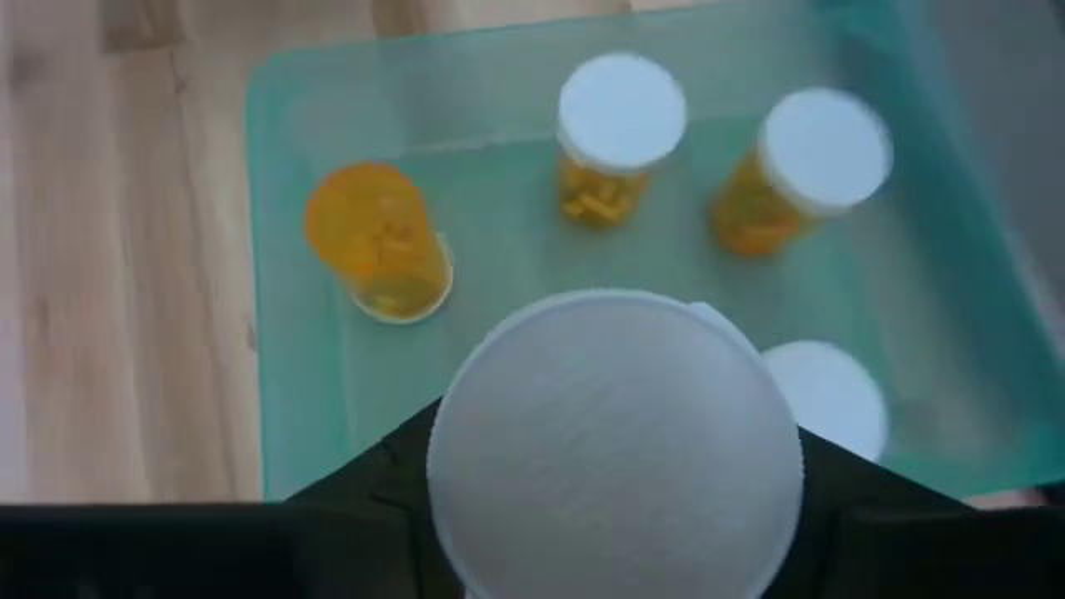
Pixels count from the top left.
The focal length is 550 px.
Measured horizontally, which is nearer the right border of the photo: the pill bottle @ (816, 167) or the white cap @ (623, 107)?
The pill bottle.
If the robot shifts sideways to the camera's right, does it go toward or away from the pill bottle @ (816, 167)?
Toward.
